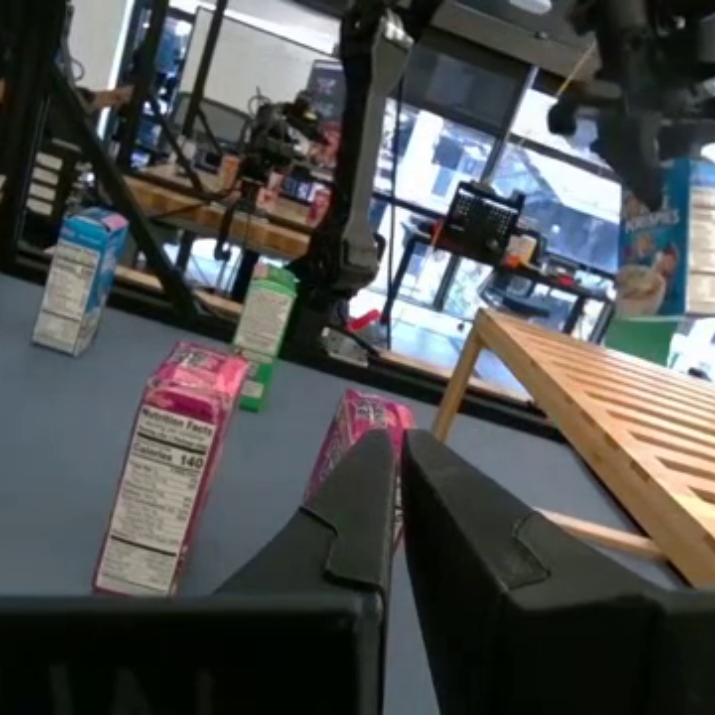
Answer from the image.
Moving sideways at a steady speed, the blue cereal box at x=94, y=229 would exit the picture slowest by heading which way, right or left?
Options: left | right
right

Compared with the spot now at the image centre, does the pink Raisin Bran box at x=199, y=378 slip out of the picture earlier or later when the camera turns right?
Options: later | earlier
earlier

